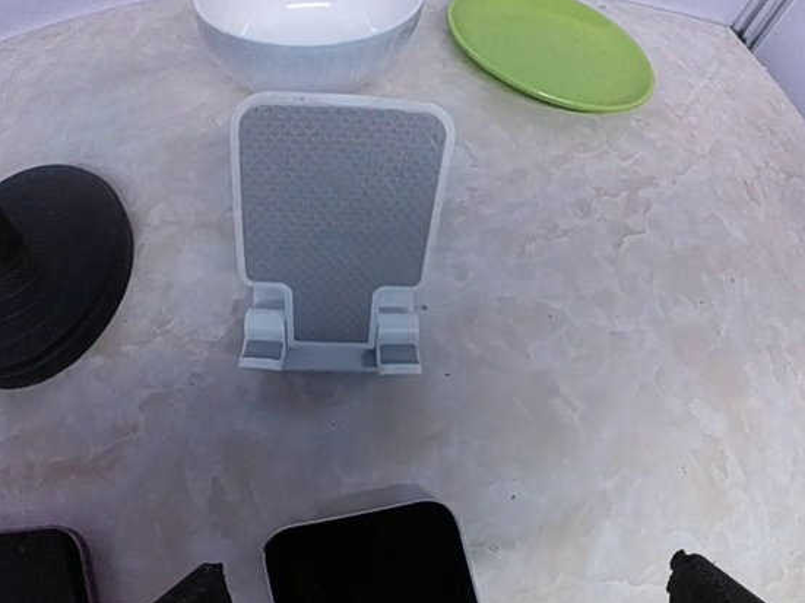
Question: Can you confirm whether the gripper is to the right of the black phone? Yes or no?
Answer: Yes

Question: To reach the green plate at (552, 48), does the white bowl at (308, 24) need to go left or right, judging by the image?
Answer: Right

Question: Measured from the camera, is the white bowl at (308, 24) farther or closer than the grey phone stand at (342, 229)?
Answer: Farther

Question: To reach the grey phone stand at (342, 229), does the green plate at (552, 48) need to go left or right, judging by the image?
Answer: Left

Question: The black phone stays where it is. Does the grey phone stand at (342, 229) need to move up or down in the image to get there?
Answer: Down

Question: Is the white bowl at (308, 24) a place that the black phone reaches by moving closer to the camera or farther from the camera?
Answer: Farther

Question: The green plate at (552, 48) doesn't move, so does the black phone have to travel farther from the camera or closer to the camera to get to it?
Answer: Farther

